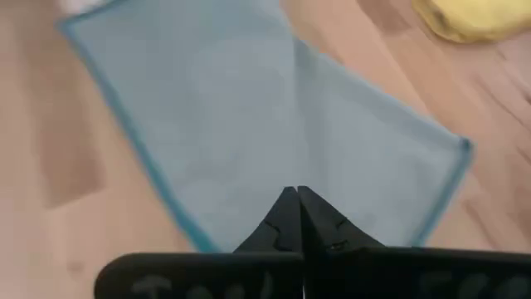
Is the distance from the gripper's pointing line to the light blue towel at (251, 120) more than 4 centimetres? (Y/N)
N.
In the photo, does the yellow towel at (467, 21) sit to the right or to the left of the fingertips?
Right.
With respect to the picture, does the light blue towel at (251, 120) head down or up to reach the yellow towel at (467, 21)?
Up.
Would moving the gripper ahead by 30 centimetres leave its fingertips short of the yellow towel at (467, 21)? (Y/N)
N.
